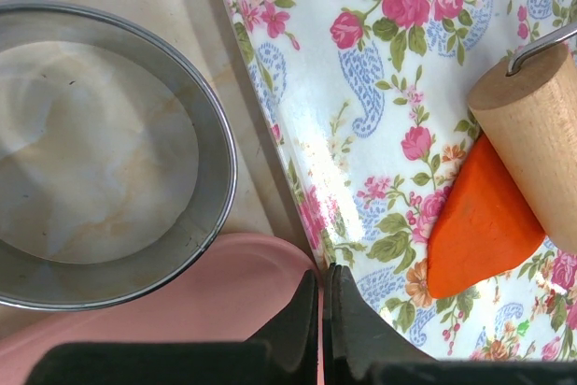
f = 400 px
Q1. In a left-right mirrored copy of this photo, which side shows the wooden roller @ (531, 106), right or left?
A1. Left.

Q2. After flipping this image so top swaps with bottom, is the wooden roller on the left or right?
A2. Right.

